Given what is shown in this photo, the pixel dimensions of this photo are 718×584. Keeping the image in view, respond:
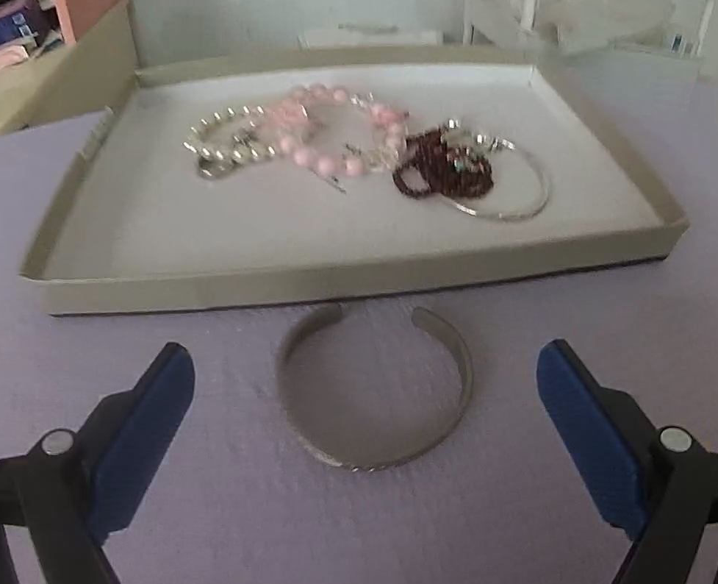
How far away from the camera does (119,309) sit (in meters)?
0.165

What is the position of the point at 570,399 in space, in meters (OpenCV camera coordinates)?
(0.047, 0.025, 0.092)

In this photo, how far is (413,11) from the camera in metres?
0.687

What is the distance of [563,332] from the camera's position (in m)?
0.168

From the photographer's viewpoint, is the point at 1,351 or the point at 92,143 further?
the point at 92,143

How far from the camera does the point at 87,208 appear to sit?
7.82 inches

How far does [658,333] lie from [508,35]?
53.3 cm

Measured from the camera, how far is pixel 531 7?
459 mm

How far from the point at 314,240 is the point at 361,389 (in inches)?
2.89

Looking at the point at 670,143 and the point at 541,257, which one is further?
the point at 670,143

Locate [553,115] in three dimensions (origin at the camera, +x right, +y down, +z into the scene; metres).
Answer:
(0.129, -0.114, 0.262)

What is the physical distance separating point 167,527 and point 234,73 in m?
0.269

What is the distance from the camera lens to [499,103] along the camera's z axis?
270 millimetres

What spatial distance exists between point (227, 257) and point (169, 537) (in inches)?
4.64

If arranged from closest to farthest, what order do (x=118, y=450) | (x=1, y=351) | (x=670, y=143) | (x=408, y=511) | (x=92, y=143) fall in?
(x=118, y=450) → (x=408, y=511) → (x=1, y=351) → (x=92, y=143) → (x=670, y=143)

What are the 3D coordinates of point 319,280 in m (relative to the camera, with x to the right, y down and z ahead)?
(-0.014, -0.004, 0.163)

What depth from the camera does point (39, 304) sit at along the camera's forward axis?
0.171 meters

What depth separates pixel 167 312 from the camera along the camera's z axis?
17.2 centimetres

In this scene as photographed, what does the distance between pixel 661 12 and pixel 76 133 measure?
0.645m

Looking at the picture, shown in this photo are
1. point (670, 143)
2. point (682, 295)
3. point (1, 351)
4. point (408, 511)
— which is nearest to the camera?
point (408, 511)

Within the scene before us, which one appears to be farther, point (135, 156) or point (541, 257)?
point (135, 156)

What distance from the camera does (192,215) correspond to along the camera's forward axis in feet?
0.677

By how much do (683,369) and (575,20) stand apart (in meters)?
0.459
